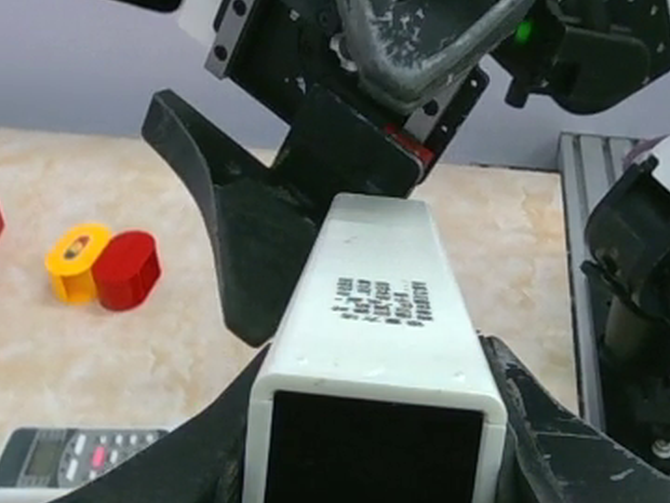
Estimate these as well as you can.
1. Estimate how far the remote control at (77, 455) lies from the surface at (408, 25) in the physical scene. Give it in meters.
Just about 0.403 meters.
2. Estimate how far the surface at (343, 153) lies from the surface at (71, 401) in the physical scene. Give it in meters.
Just about 0.362 meters.
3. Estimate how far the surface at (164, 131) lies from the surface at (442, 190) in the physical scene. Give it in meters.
Just about 0.477 meters.
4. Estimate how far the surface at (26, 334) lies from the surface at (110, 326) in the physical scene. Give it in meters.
Just about 0.062 meters.
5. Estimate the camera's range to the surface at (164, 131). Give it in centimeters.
Roughly 30.7 centimeters.
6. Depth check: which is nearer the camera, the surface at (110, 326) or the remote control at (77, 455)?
The remote control at (77, 455) sits closer.
